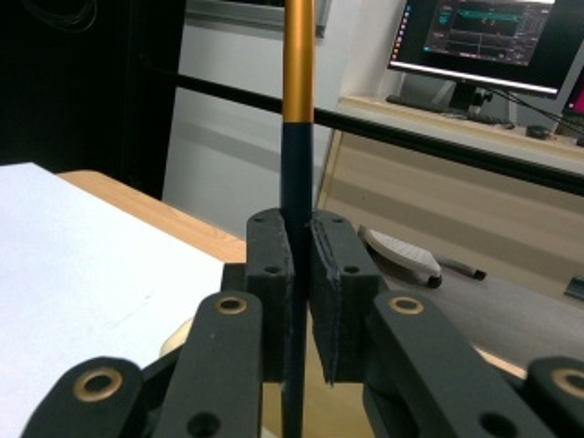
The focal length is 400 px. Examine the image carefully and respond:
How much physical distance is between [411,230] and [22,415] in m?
1.250

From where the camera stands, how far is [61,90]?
1208 mm

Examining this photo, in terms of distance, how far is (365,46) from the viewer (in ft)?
4.584

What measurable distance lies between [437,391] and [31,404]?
244 mm

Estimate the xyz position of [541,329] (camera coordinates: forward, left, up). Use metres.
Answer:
(1.571, -0.942, -0.420)

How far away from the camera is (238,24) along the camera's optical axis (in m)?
1.435

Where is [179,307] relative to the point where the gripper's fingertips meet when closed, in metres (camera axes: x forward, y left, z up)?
(0.205, 0.092, -0.066)

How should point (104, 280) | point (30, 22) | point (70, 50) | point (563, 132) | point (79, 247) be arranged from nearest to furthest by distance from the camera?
point (104, 280) → point (79, 247) → point (30, 22) → point (70, 50) → point (563, 132)

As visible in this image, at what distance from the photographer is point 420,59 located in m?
1.569

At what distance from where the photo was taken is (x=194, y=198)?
5.685 feet

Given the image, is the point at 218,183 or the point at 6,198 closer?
the point at 6,198

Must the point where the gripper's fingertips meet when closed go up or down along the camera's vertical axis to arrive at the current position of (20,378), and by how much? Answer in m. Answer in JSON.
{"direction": "down", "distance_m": 0.089}

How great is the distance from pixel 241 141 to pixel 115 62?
1.726ft

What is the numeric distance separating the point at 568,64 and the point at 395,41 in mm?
589

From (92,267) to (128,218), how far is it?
0.116 m

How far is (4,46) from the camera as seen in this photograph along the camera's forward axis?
3.403 ft

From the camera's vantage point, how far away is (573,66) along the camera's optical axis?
4.408 feet

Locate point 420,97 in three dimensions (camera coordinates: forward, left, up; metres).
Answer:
(1.897, -0.598, 0.567)

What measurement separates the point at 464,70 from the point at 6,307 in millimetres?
1607

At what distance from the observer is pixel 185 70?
1.564 meters

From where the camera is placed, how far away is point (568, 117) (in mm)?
1460

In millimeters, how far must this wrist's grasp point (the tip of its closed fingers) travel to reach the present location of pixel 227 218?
1578

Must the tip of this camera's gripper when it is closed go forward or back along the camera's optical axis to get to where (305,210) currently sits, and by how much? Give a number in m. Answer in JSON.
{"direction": "back", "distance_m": 0.022}

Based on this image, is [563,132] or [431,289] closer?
[563,132]

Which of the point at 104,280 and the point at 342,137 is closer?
the point at 104,280

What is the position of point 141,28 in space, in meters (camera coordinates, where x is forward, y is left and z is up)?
(1.310, 0.513, 0.651)

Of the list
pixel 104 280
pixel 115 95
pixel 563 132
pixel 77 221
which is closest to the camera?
pixel 104 280
